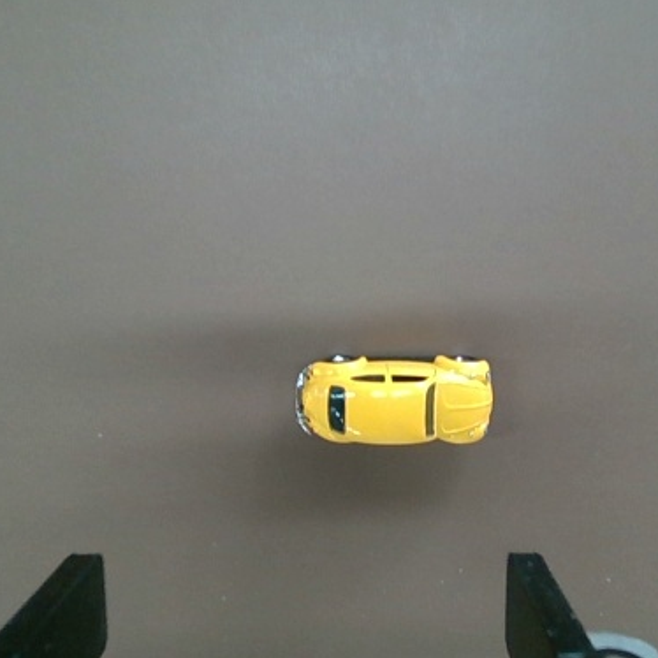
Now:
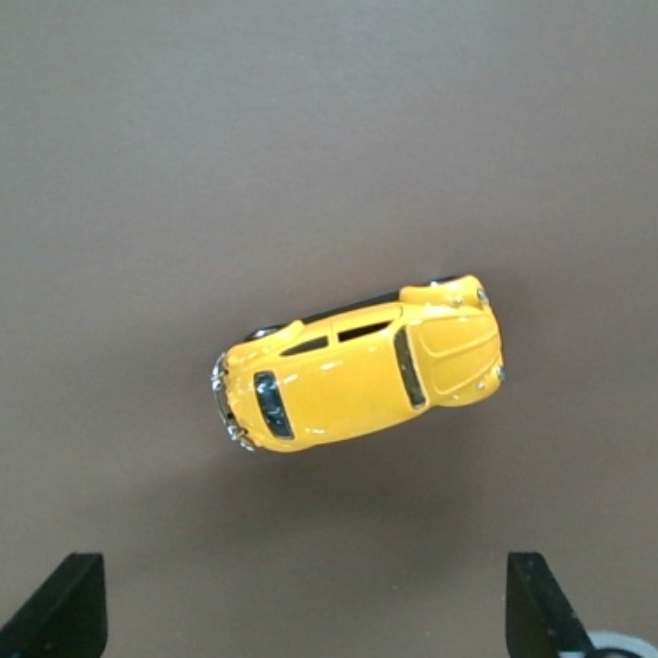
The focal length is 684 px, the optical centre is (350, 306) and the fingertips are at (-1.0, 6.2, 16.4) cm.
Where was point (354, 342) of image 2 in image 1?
[401, 385]
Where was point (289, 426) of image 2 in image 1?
[344, 425]
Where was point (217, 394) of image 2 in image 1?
[297, 391]
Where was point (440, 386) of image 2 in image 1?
[446, 427]
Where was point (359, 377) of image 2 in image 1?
[398, 407]
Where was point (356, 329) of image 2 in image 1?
[404, 376]
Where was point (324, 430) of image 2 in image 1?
[361, 433]
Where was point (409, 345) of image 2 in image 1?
[434, 396]
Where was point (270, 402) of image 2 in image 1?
[335, 406]
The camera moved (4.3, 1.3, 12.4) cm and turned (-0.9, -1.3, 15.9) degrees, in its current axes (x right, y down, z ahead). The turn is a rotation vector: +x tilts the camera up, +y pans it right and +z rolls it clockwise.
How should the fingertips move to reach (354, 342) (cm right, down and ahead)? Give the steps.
Match in image 1: (401, 385)
Lens distortion: small
With the camera's turn undone = (401, 385) rotated by (0.9, 1.3, -15.9) degrees = (435, 355)
Parallax in x = 435 - 354 = 81 px
Pixels from centre = 435 - 350 = 85 px
Depth = (focal length * move right - pixels from centre * move ahead) / parallax = (684 * 4.3 - 85 * 12.4) / 81 = (2941.2 - 1054) / 81 = 1887.2 / 81 = 23.3 cm
Right of the camera = (x - centre x) * depth / focal length = (354 - 350) * 23.3 / 684 = 0.1 cm
Down from the camera = (y - centre y) * depth / focal length = (342 - 306) * 23.3 / 684 = 1.2 cm
Offset = (right, down, depth) - fingertips = (0.1, 1.2, 23.3) - (-1.0, 6.2, 16.4) = (1.1, -5.0, 6.9) cm
Would closing now pinch that exact spot? no
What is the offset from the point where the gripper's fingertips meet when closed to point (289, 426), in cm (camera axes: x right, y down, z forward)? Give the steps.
Match in image 1: (344, 425)
Lens distortion: small
With the camera's turn undone = (344, 425) rotated by (0.9, 1.3, -15.9) degrees = (391, 409)
Parallax in x = 391 - 289 = 102 px
Pixels from centre = 391 - 350 = 41 px
Depth = (focal length * move right - pixels from centre * move ahead) / parallax = (684 * 4.3 - 41 * 12.4) / 102 = (2941.2 - 508.4) / 102 = 2432.8 / 102 = 23.9 cm
Right of the camera = (x - centre x) * depth / focal length = (289 - 350) * 23.9 / 684 = -2.1 cm
Down from the camera = (y - centre y) * depth / focal length = (426 - 306) * 23.9 / 684 = 4.2 cm
Offset = (right, down, depth) - fingertips = (-2.1, 4.2, 23.9) - (-1.0, 6.2, 16.4) = (-1.1, -2.0, 7.5) cm
Would closing now pinch that exact spot? no
